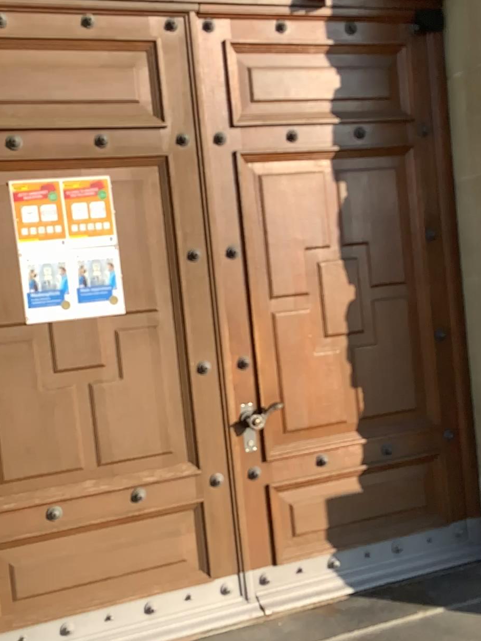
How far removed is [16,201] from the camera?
3.46m

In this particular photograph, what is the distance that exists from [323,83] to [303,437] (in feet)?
5.55

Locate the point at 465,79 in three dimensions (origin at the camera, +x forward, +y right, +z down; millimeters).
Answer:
(4066, 1100, -1180)

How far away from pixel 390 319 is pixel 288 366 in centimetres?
61

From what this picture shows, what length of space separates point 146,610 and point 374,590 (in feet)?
3.65

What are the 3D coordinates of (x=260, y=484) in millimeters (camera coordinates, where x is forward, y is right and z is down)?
(3897, 95, 769)

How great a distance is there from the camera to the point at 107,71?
3599mm

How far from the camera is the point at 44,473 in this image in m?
3.53

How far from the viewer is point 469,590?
3.93 meters

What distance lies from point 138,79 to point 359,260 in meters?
1.35

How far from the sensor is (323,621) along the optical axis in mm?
3696

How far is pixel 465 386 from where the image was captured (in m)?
4.29

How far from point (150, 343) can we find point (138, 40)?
4.37 feet

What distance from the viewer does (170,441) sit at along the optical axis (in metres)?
3.73

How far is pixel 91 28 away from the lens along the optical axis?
3.56 m

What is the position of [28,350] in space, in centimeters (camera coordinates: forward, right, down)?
(349, -89, 13)

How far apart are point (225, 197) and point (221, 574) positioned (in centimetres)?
174

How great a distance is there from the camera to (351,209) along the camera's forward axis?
4.05 meters
